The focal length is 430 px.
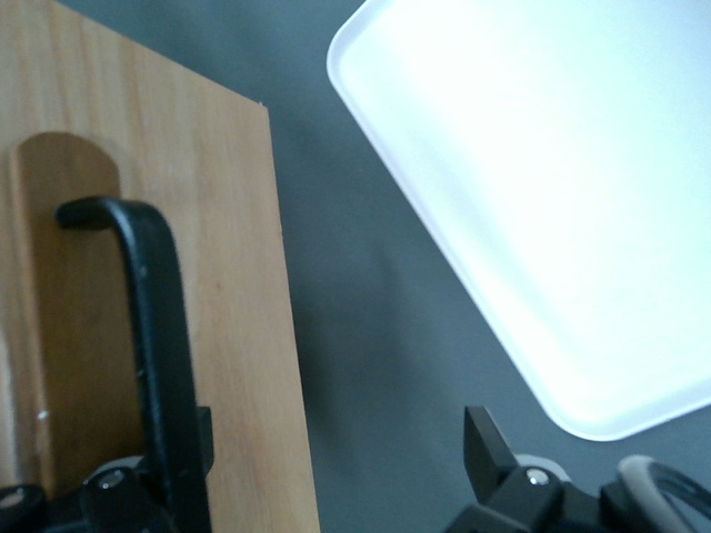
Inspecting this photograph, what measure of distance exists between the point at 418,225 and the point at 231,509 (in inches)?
9.90

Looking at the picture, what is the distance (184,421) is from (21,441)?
0.049 m

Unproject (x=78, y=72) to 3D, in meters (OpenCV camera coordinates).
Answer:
(-0.101, -0.069, 0.151)

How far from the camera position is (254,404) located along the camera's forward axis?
0.194 metres

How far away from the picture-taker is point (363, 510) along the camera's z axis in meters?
0.394

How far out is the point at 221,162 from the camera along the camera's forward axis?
0.674ft

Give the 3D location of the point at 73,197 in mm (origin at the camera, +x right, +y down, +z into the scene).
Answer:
(-94, -23, 139)

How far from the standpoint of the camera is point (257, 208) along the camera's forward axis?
0.729ft

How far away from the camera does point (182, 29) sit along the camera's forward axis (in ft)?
1.520

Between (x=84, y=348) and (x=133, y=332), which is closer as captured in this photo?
(x=133, y=332)

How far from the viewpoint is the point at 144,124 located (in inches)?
6.73

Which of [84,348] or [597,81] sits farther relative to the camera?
[597,81]

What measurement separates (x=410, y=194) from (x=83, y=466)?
291 millimetres

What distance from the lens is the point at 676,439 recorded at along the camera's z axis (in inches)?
11.27

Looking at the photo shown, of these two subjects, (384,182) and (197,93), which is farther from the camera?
(384,182)

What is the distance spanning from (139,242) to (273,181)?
0.139 m

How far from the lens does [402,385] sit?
37.3 cm

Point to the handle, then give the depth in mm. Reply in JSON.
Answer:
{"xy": [156, 311], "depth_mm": 107}
